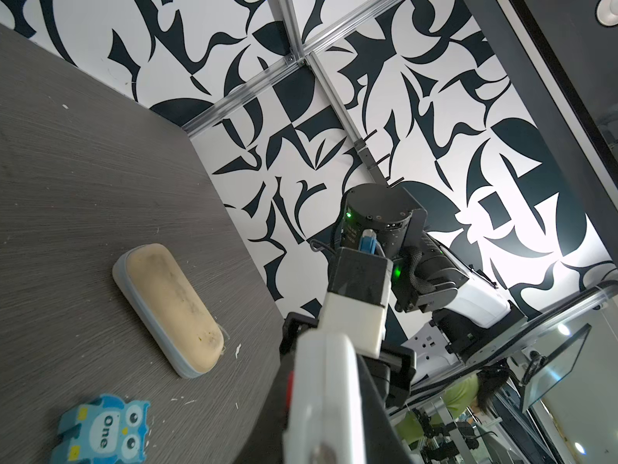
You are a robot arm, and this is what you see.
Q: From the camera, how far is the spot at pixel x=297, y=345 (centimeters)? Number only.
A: 6.3
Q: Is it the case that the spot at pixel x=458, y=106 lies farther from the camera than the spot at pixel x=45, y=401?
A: Yes
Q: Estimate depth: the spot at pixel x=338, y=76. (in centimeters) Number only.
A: 79.3
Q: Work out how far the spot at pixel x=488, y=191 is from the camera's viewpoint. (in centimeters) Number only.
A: 75.2
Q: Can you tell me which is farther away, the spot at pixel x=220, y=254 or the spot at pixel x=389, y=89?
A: spot at pixel x=389, y=89
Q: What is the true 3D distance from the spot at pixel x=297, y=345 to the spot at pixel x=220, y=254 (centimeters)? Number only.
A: 58.6
